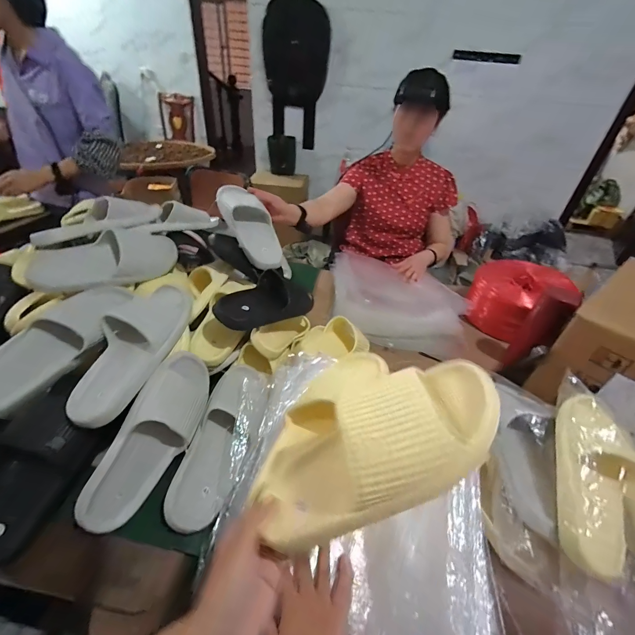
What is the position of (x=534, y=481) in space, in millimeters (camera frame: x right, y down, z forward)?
(309, 234, 441)

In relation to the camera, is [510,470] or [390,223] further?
[390,223]

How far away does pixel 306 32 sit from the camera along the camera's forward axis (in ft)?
5.997

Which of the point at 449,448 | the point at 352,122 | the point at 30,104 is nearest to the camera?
the point at 449,448

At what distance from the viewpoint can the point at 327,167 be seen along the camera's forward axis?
90.50 inches

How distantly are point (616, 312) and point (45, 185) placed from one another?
60.62 inches

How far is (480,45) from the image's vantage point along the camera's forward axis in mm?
1746

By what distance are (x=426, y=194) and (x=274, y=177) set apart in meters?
1.522

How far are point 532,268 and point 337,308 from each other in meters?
0.569

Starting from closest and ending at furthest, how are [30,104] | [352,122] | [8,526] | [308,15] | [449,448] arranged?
[449,448]
[8,526]
[30,104]
[308,15]
[352,122]

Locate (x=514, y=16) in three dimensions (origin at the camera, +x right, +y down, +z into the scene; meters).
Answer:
(1.031, -1.578, 1.619)

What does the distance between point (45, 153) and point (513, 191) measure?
93.72 inches

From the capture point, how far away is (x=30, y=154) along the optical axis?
1014 mm

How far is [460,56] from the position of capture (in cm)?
180.7

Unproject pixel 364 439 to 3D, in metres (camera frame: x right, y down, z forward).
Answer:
(0.040, 0.103, 0.261)

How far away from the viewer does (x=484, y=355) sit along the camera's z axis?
80.1 centimetres

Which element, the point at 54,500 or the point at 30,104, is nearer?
the point at 54,500

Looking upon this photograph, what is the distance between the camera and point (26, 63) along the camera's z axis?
923 millimetres

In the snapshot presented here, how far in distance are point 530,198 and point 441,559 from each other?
7.355ft

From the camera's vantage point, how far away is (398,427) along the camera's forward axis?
26.2cm

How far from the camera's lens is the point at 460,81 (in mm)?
1874

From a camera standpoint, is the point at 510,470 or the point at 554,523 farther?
the point at 510,470

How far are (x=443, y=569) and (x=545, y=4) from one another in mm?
2409
